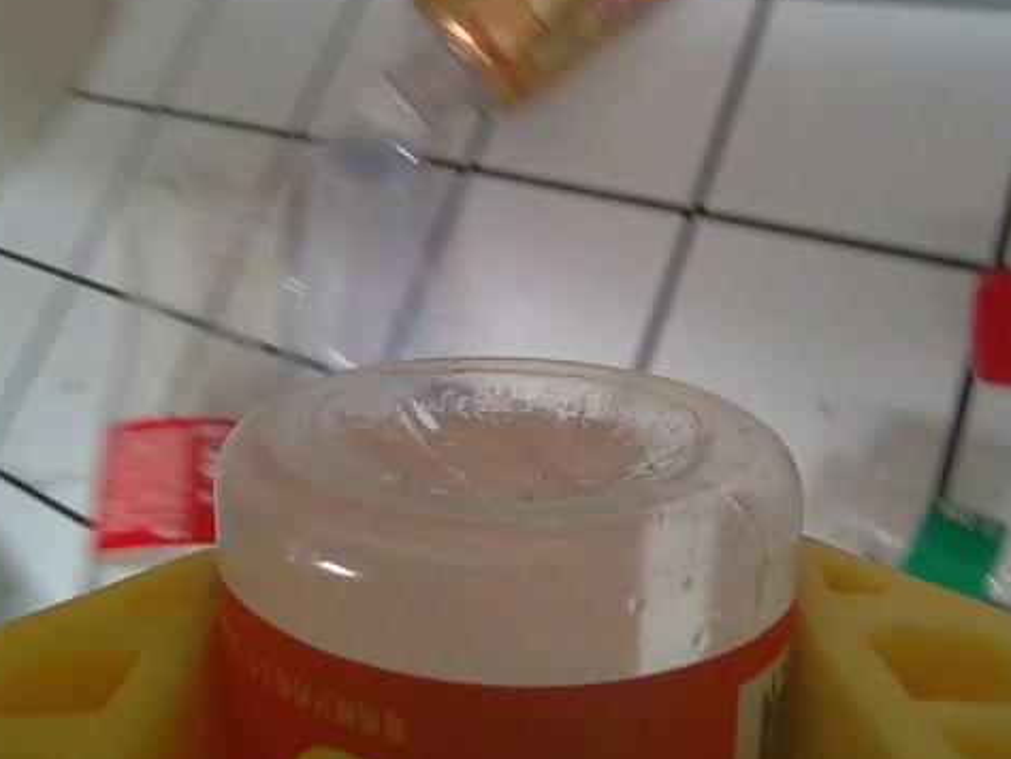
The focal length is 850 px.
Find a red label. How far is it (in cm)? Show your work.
Pixel: (156, 461)
Opposite edges: (165, 418), (165, 544)
Apparent size = 544 - 418 = 126 px
Actual size: about 4.3 cm
Depth = focal length * actual size / apparent size = 850 * 4.3 / 126 = 29.0 cm
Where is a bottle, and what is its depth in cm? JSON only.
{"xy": [508, 572], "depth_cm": 6.0}
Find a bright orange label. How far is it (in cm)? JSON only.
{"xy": [314, 717], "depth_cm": 6.4}
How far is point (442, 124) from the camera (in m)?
0.374
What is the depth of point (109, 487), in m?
0.296
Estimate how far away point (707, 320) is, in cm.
29.8
